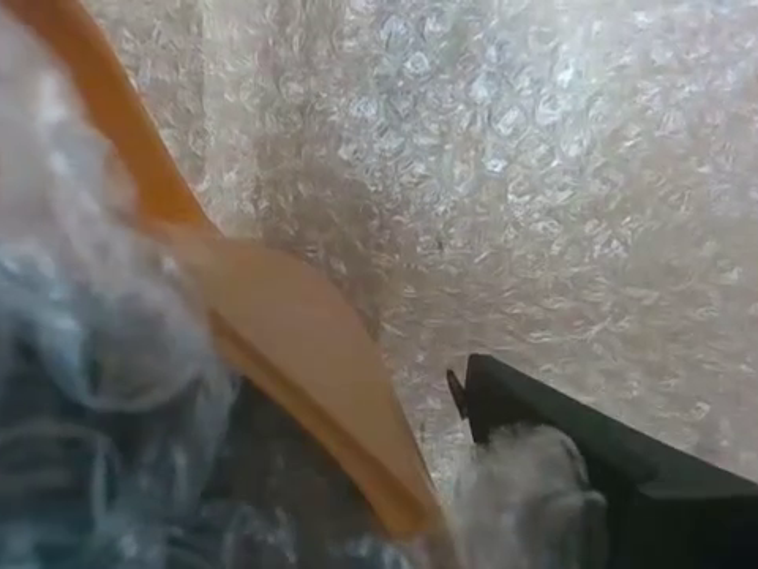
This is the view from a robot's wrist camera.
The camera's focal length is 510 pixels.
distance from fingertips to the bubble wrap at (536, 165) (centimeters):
7.0
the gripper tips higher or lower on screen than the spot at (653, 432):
higher
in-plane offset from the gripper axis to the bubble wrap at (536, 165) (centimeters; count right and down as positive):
4.3, -3.9
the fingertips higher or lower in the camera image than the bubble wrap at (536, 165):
lower
